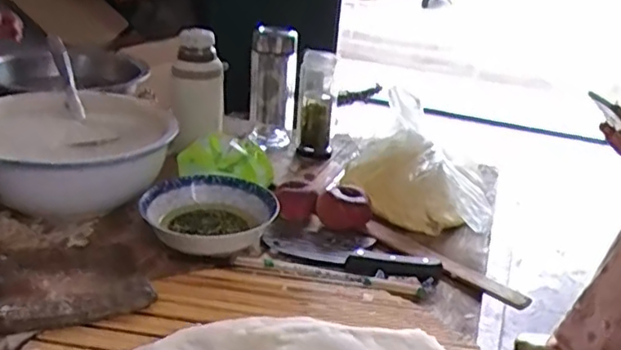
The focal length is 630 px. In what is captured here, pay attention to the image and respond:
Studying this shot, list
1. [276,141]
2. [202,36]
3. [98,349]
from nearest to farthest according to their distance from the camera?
[98,349] → [202,36] → [276,141]

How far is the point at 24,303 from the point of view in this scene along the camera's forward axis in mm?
637

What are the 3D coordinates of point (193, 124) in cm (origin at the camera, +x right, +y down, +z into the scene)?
(-20.8, -8.9, 111.5)

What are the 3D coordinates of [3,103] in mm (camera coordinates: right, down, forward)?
(-520, -121, 1063)

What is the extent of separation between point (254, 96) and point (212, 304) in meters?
0.592

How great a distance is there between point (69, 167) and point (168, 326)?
1.002ft

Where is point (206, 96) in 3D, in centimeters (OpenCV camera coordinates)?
(-18.7, -14.0, 112.6)

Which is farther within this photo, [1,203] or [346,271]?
[1,203]

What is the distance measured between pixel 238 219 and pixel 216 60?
1.180 ft

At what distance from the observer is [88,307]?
64.5cm

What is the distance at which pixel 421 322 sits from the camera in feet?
2.256

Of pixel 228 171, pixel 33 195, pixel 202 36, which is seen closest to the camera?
pixel 33 195

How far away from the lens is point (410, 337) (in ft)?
2.031

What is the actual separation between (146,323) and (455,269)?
0.384 m

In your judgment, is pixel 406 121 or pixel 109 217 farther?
pixel 406 121

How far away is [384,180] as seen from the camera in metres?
0.972

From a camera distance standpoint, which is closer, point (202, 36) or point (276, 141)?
point (202, 36)

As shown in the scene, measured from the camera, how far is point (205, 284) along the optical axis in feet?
2.427

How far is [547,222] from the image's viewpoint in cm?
214.3

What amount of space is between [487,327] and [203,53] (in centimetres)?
98.6

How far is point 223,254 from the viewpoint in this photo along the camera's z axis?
79.1 centimetres

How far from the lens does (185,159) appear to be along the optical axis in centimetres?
98.7

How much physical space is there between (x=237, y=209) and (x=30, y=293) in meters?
0.321
